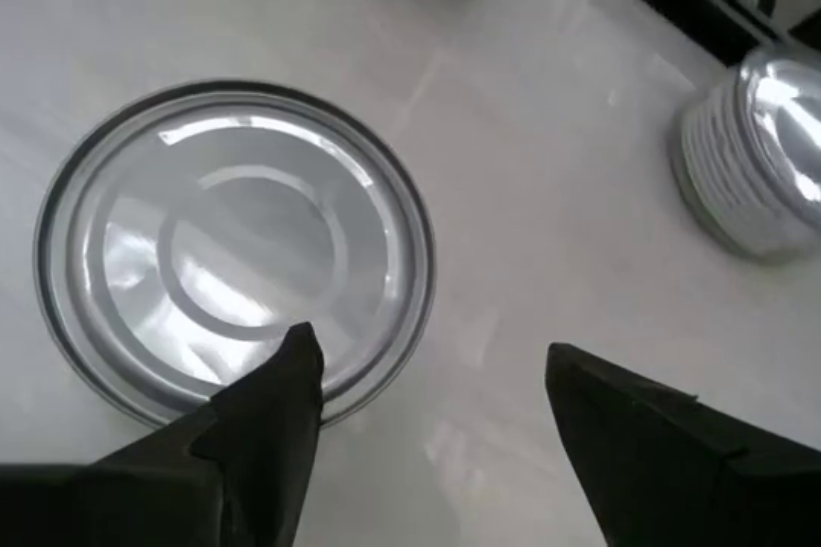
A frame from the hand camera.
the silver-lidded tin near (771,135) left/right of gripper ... right
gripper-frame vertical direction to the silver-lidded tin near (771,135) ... up
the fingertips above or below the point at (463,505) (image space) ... above
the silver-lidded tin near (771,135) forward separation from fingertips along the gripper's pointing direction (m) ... 0.100
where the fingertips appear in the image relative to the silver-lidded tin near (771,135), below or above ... below
